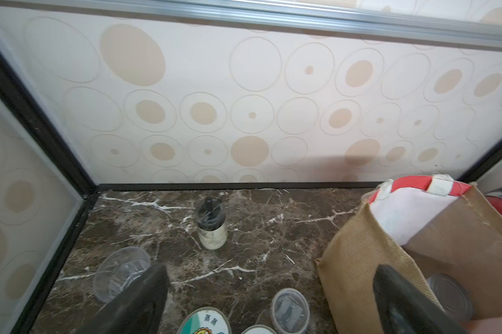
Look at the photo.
- Exercise: find the lateral displacement from the fingertips to the canvas bag near (347, 278). (Unit: millimetres) Leave out the unit. Count right as positive.
= 134
- From the hand camera, give the canvas bag near (347, 278)'s vertical offset from the gripper centerline. (Unit: millimetres) Leave out the unit. Positive means down.
= 255
- Find the distance between the canvas bag near (347, 278) and the camera. (Unit: millimetres) Leave out the unit.
= 368
